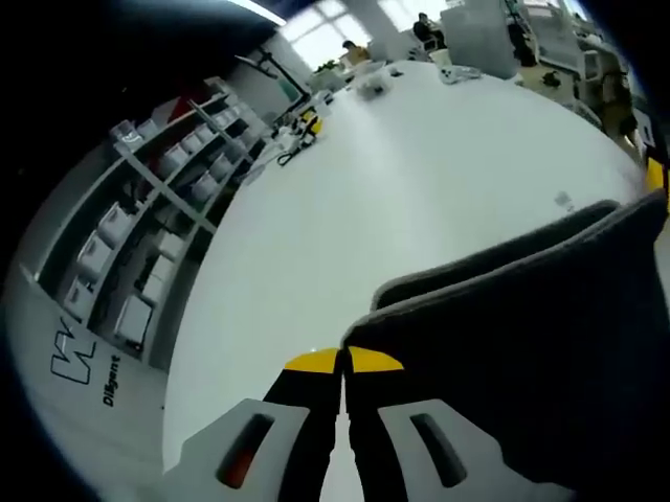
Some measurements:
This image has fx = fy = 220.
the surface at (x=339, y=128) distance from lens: 69 cm
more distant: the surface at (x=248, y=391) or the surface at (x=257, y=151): the surface at (x=257, y=151)
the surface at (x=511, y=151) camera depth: 23 cm
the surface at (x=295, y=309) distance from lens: 31 cm
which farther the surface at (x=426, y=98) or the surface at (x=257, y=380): the surface at (x=426, y=98)
